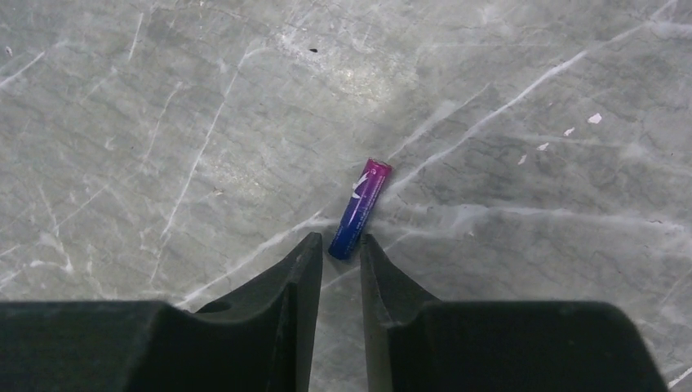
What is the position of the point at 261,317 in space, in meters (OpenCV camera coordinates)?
(-0.016, 0.021, 0.062)

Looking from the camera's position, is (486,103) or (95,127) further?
(95,127)

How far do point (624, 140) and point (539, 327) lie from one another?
0.136 metres

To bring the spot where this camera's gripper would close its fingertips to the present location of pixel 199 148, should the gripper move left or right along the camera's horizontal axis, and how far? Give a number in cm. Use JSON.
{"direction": "left", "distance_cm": 6.2}

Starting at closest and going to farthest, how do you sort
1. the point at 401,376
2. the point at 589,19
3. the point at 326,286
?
the point at 401,376
the point at 589,19
the point at 326,286

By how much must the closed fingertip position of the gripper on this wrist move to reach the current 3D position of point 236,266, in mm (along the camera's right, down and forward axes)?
(-48, 15, 15)

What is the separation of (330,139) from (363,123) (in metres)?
0.015

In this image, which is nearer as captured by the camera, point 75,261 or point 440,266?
point 440,266

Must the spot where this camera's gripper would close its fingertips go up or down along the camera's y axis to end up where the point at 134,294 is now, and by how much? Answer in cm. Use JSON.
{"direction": "down", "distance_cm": 3.1}

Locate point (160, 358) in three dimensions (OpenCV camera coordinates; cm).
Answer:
(-1.8, 1.5, 3.3)

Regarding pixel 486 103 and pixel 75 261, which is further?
pixel 75 261

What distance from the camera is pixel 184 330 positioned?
0.037m

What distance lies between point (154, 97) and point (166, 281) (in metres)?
0.086

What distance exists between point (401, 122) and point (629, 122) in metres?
0.085

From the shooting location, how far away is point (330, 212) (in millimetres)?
153

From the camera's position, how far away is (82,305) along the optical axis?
0.111 feet

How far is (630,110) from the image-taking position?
13.0cm

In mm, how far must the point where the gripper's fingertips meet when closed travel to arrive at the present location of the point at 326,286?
26

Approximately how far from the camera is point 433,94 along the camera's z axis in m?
0.138

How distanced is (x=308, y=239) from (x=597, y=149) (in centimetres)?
11.5

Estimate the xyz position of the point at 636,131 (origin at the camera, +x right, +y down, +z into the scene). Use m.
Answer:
(0.106, -0.023, 0.131)

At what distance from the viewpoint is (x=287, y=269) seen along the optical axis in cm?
10.0

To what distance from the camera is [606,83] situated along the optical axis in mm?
129

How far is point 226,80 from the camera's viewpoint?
0.487 feet

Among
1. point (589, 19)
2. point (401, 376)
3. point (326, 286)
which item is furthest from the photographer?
point (326, 286)

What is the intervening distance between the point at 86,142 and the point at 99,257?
0.057 metres

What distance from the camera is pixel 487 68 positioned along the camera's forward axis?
0.440ft
